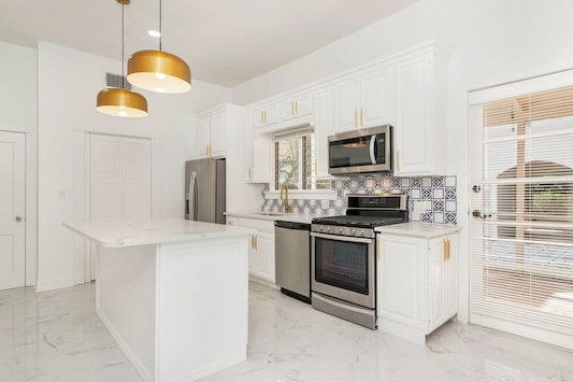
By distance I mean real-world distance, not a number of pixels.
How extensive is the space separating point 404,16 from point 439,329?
10.2ft

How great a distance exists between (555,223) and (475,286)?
0.84 meters

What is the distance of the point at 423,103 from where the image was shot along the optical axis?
283 cm

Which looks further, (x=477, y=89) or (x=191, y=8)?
(x=191, y=8)

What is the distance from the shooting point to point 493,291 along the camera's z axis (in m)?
2.71

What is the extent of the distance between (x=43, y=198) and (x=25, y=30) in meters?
2.01

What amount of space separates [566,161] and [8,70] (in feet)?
20.4

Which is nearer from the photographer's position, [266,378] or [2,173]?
[266,378]

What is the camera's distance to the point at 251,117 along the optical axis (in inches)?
194

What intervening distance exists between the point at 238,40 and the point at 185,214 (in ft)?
9.40

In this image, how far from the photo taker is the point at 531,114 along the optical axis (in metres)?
2.50

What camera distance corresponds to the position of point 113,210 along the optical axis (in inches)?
193

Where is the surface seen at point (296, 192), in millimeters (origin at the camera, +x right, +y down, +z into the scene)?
(150, 15, 4591)

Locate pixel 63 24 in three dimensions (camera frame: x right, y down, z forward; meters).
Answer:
(-2.52, -1.90, 3.90)

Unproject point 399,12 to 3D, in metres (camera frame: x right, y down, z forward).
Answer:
(1.21, -1.89, 3.38)

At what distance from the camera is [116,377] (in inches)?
86.4

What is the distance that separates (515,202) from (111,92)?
343 cm

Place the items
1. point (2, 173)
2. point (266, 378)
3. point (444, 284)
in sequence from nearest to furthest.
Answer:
point (266, 378) < point (444, 284) < point (2, 173)

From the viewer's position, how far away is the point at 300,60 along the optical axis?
4633mm

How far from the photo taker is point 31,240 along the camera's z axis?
181 inches

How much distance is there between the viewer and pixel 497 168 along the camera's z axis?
2.70 m

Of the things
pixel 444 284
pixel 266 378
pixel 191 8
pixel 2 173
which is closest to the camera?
pixel 266 378
